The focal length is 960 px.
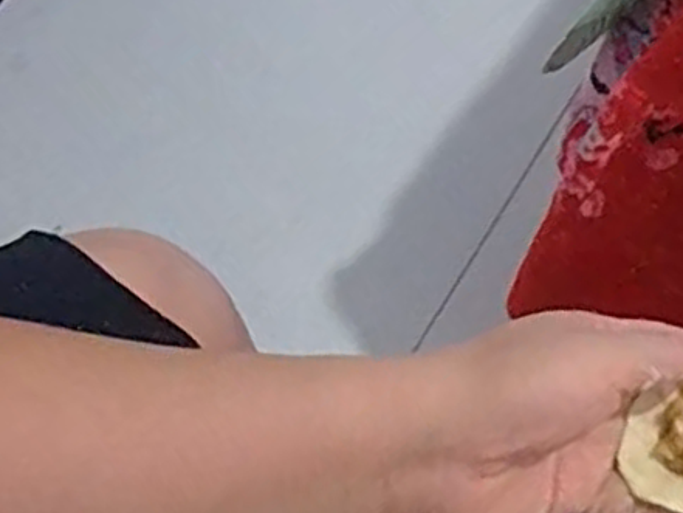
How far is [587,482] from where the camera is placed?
0.345 m

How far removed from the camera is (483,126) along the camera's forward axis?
89.4 cm

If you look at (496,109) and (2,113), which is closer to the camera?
(496,109)

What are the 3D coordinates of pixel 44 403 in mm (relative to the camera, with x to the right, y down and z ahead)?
(-87, 43, 298)

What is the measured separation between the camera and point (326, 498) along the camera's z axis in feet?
1.000

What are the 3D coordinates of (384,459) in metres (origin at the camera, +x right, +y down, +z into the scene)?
(0.014, 0.062, 0.303)

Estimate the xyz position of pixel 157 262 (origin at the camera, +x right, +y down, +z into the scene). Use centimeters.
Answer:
(-7.7, 0.1, 41.5)

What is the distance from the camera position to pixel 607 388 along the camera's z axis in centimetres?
30.7

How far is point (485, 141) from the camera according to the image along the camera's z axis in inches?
34.93

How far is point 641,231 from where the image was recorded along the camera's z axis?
0.576m

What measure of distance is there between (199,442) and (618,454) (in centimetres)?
15.3

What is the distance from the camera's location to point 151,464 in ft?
0.972

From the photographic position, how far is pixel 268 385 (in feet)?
1.006

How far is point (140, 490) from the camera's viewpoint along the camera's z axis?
11.64 inches

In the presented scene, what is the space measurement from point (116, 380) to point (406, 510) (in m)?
0.099

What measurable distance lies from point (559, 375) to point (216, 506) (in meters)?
0.112

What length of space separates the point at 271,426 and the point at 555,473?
4.21 inches

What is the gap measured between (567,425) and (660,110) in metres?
0.266

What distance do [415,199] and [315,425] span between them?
0.602m
